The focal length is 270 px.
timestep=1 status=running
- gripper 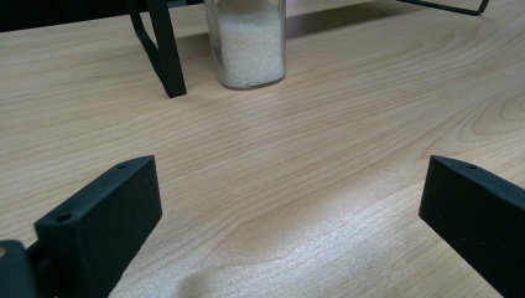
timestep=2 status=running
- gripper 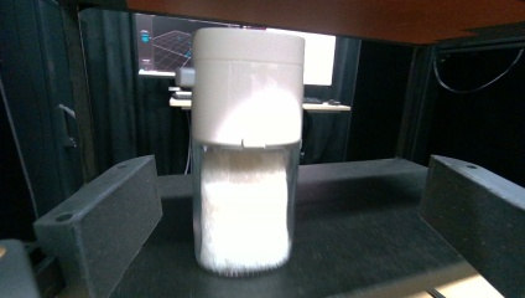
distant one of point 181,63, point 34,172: point 181,63
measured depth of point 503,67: 106.5 centimeters
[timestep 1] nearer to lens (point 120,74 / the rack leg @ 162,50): the rack leg @ 162,50
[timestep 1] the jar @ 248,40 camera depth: 26.6 centimeters
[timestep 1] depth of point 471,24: 43.0 centimeters
